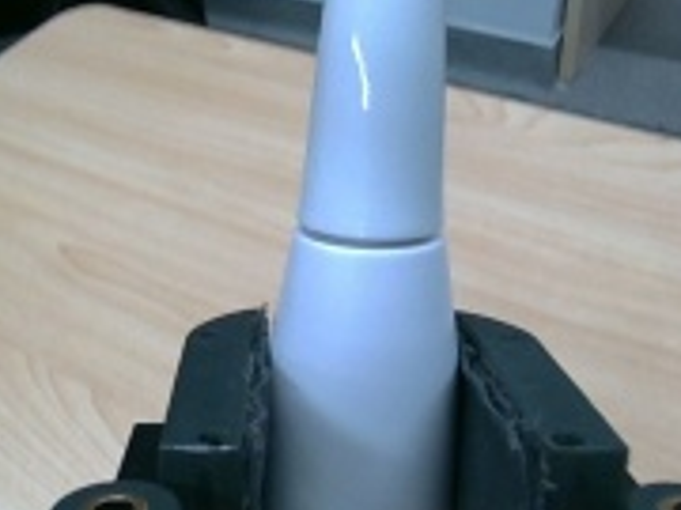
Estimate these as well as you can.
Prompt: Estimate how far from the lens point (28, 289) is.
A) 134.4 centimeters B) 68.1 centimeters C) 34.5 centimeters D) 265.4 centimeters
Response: C

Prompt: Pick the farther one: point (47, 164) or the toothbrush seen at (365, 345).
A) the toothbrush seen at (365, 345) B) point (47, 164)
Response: B

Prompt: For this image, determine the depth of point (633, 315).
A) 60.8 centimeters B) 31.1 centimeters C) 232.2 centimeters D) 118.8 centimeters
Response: B

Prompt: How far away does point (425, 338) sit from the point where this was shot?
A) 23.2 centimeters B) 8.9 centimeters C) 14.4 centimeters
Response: B

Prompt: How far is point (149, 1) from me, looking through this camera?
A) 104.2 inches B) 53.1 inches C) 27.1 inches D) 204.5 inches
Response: B

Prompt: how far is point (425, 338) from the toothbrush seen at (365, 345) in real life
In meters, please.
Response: 0.007 meters

